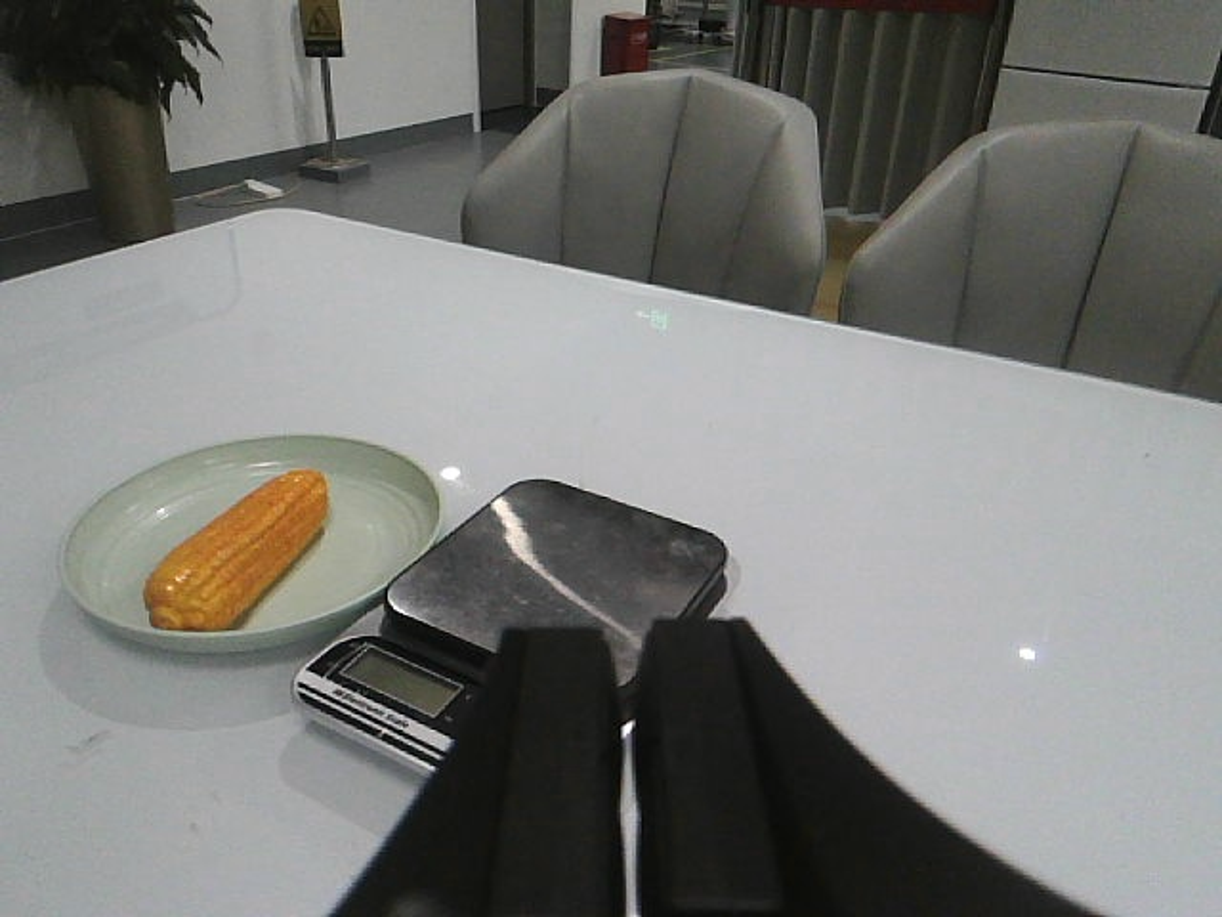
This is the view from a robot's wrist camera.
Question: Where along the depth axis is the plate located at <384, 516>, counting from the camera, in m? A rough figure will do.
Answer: 0.57 m.

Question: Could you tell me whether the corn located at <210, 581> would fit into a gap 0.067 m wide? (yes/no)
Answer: Yes.

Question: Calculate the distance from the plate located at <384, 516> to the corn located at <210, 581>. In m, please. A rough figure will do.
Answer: 0.13 m.

